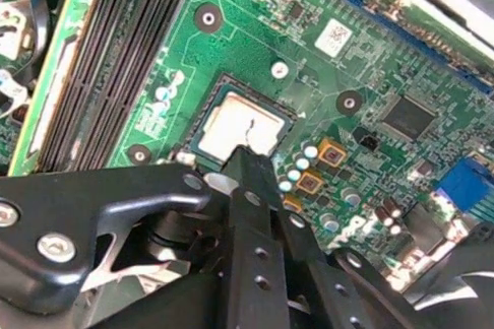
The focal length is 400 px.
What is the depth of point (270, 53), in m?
0.181
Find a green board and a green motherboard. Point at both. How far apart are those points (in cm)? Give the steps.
Green board: at (376, 64), depth ≈ 18.2 cm
Green motherboard: at (358, 114), depth ≈ 19.5 cm
Gap in the image plane ≈ 2.1 cm
Depth gap = 19.5 - 18.2 = 1.3 cm
Distance = sqrt(gap in the image plane^2 + depth gap^2) = sqrt(2.1^2 + 1.3^2) = 2.5 cm
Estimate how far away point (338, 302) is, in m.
0.089
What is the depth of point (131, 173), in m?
0.103
